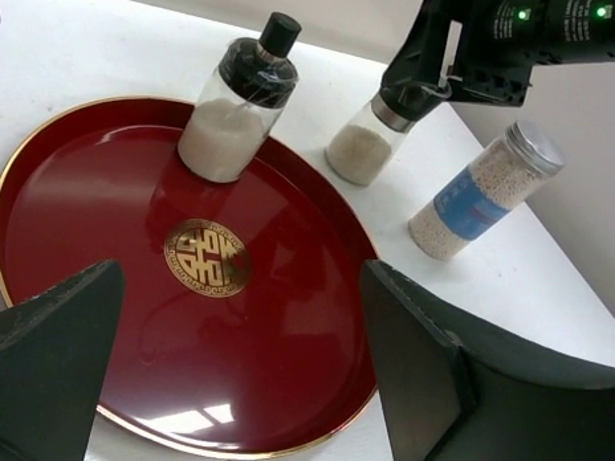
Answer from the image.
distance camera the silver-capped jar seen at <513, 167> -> 45.1 cm
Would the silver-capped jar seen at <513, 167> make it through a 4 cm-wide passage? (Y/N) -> N
